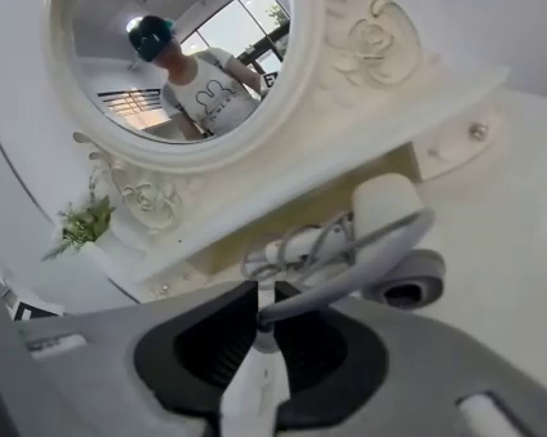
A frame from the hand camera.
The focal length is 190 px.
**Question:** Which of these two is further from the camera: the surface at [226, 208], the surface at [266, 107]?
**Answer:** the surface at [226, 208]

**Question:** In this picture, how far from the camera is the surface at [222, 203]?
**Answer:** It's about 0.373 metres away.

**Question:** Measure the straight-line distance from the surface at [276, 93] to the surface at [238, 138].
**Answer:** Approximately 0.095 metres.

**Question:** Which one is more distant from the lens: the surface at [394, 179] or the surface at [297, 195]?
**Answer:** That would be the surface at [297, 195].

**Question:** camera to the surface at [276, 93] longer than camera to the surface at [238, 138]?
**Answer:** No

